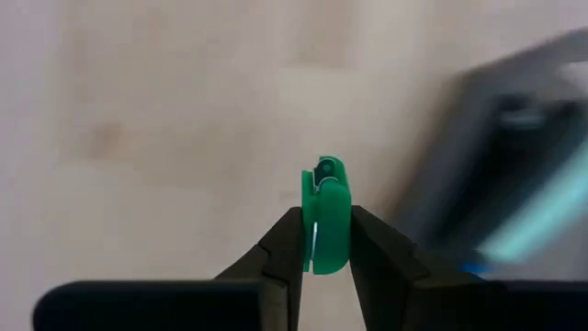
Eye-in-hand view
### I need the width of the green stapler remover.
15 millimeters

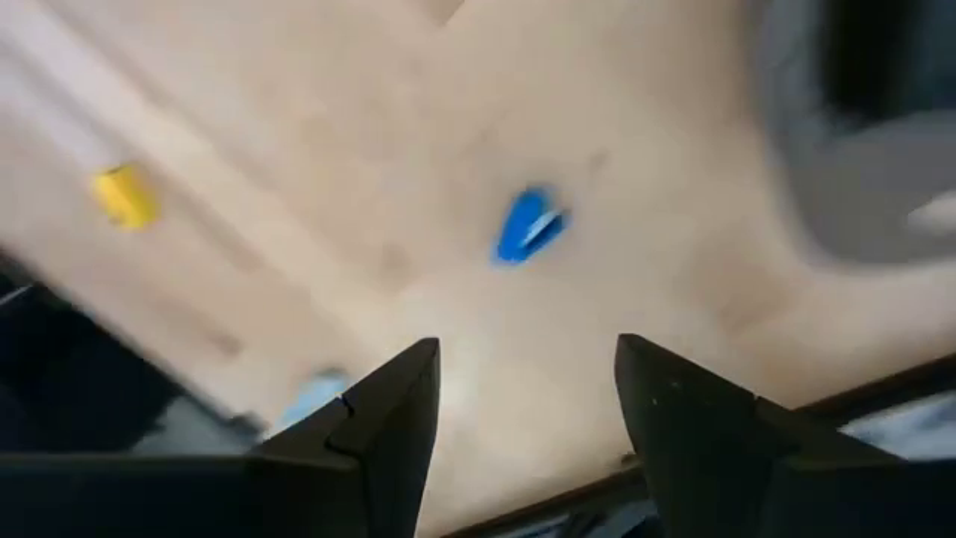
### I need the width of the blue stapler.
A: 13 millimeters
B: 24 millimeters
B

